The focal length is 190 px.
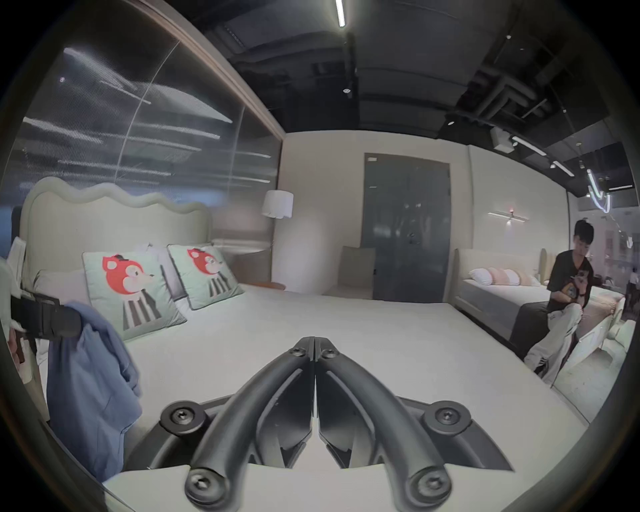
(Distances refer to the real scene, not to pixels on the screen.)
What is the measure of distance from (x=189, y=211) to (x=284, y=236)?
177.3 cm

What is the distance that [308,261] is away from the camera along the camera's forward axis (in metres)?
2.89

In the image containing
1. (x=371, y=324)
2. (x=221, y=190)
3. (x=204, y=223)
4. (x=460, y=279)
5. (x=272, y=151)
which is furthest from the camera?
(x=272, y=151)

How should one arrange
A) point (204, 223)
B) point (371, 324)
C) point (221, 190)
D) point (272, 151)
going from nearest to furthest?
point (371, 324)
point (204, 223)
point (221, 190)
point (272, 151)

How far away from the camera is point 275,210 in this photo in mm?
2153

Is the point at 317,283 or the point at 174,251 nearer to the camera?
the point at 174,251

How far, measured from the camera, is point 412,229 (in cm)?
259.4

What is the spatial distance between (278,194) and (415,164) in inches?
84.68

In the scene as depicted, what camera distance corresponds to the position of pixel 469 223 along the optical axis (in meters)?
2.38

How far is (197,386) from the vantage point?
0.34 meters

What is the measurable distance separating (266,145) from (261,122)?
361 millimetres

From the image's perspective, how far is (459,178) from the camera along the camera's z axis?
2.35 meters

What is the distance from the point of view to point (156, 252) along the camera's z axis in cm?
76.1

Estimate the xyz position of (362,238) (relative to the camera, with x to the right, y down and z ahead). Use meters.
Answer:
(0.627, -0.273, 2.741)

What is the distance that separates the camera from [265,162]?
245.3cm

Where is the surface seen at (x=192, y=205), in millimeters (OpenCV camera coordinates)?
(-1025, -418, 1269)

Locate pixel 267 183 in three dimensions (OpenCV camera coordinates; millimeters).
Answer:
(-779, -1092, 2626)

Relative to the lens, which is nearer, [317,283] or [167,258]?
[167,258]

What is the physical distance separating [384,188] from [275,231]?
1.83 metres

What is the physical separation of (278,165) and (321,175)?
2.548 feet

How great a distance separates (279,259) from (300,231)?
562 millimetres

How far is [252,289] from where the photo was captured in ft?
4.35

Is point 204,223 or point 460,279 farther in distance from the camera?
point 460,279
